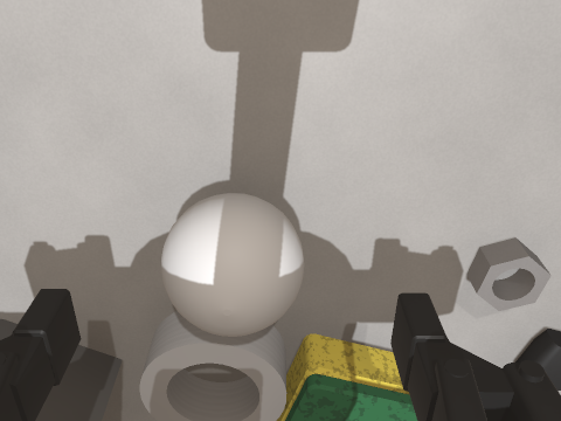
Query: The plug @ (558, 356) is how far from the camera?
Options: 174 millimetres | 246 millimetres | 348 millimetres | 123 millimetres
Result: 174 millimetres
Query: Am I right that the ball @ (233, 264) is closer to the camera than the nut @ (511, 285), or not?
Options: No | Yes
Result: Yes
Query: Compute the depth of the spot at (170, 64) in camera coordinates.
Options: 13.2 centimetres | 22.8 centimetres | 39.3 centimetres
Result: 13.2 centimetres
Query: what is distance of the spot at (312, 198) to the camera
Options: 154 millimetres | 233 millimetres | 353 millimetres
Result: 154 millimetres
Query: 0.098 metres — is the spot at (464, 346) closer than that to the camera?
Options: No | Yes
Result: No
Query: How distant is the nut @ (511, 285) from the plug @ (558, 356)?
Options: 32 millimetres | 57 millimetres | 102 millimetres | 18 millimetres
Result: 32 millimetres
